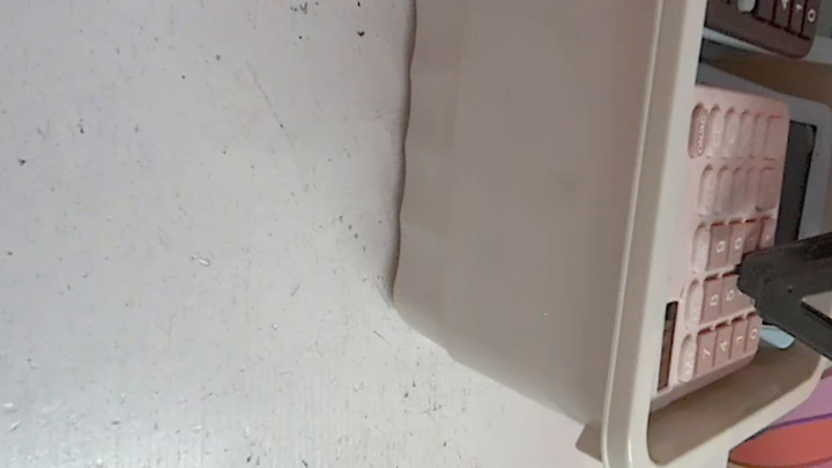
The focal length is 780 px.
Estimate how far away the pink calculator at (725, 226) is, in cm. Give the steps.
Real span ≈ 11.4 cm
Opposite edges: (707, 382), (742, 93)
Span in pixels = √((742 - 707)² + (382 - 93)²) = 291 px
Distance = focal length · real span / span in pixels = 780 · 11.4 / 291 = 30.6 cm
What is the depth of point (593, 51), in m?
0.261
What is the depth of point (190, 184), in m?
0.270
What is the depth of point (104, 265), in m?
0.253
